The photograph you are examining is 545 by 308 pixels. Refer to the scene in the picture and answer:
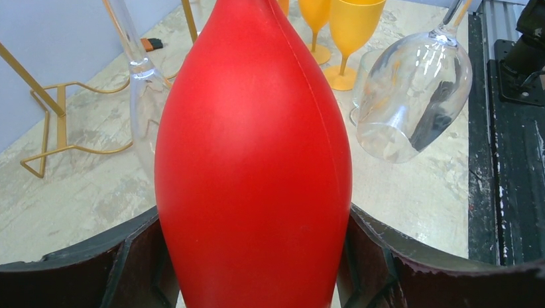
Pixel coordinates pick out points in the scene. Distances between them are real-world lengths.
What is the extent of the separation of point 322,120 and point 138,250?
0.063 metres

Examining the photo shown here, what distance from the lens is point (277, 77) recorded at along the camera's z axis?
72 millimetres

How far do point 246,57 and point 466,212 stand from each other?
42.9cm

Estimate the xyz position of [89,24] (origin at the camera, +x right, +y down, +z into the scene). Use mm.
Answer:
(-346, -246, 541)

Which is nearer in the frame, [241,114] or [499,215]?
[241,114]

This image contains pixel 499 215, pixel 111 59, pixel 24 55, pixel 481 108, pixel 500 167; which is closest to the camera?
pixel 499 215

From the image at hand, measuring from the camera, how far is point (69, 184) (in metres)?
0.423

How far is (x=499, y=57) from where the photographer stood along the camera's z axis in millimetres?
571

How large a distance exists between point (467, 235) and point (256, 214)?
0.401 metres

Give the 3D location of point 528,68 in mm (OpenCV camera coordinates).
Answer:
(464, -155, 503)

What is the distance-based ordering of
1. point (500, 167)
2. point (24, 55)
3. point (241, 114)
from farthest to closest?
point (24, 55)
point (500, 167)
point (241, 114)

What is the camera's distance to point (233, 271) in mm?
66

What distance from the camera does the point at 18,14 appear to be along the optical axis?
43.7 centimetres

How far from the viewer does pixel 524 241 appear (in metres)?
0.355

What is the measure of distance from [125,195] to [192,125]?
0.392m

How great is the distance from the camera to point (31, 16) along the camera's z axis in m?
0.452

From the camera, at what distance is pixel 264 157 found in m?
0.071

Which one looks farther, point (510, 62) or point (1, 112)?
point (510, 62)

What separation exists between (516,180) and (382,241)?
0.463 m

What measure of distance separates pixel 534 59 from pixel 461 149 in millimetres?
226

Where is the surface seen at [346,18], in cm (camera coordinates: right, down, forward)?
(11.1, -20.4, 42.3)

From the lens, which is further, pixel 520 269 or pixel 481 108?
pixel 481 108

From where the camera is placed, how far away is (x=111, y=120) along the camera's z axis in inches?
19.67
